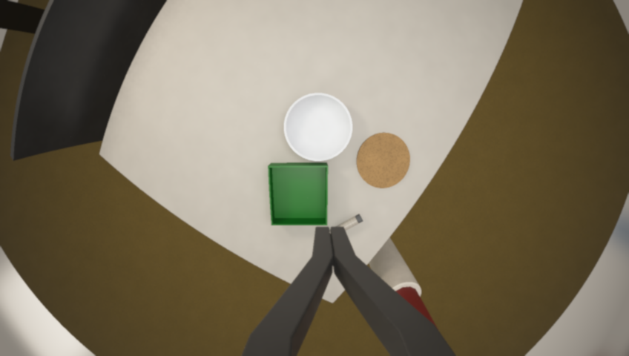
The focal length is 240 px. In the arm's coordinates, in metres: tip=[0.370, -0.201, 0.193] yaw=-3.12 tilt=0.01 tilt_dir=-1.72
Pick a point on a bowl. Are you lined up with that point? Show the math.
Bowl: at (317, 127)
Spot straight below the gripper: (317, 158)
Offset right in the image ~ 0.000 m
Offset up in the image ~ 0.050 m
Image right, in the arm's axes = (cos(yaw), sin(yaw)) = (cos(-3.12), sin(-3.12)) = (-1.000, -0.022)
Image up, in the arm's axes = (-sin(yaw), cos(yaw)) = (0.022, -1.000)
Move = offset right * image right + offset up * image up = 0.000 * (-1.000, -0.022) + 0.050 * (0.022, -1.000) = (0.001, -0.050) m
Target = tip + move = (0.370, -0.201) + (0.001, -0.050) = (0.371, -0.251) m
Distance to move = sqrt(0.001**2 + (-0.050)**2) = 0.050 m
Lined up (within 0.02 m)? 0.050 >= 0.02, so no
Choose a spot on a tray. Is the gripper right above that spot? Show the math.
Tray: at (298, 193)
Spot straight below the gripper: (317, 158)
Offset right in the image ~ -0.033 m
Offset up in the image ~ -0.066 m
Image right, in the arm's axes = (cos(yaw), sin(yaw)) = (cos(-3.12), sin(-3.12)) = (-1.000, -0.022)
Image up, in the arm's axes = (-sin(yaw), cos(yaw)) = (0.022, -1.000)
Move = offset right * image right + offset up * image up = -0.033 * (-1.000, -0.022) + (-0.066) * (0.022, -1.000) = (0.032, 0.067) m
Target = tip + move = (0.370, -0.201) + (0.032, 0.067) = (0.402, -0.134) m
Distance to move = sqrt(0.032**2 + 0.067**2) = 0.074 m
Lined up (within 0.02 m)? 0.074 >= 0.02, so no
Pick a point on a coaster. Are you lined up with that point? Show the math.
Coaster: at (383, 160)
Spot straight below the gripper: (317, 158)
Offset right in the image ~ 0.115 m
Offset up in the image ~ -0.005 m
Image right, in the arm's axes = (cos(yaw), sin(yaw)) = (cos(-3.12), sin(-3.12)) = (-1.000, -0.022)
Image up, in the arm's axes = (-sin(yaw), cos(yaw)) = (0.022, -1.000)
Move = offset right * image right + offset up * image up = 0.115 * (-1.000, -0.022) + (-0.005) * (0.022, -1.000) = (-0.115, 0.002) m
Target = tip + move = (0.370, -0.201) + (-0.115, 0.002) = (0.255, -0.199) m
Distance to move = sqrt((-0.115)**2 + 0.002**2) = 0.115 m
Lined up (within 0.02 m)? 0.115 >= 0.02, so no
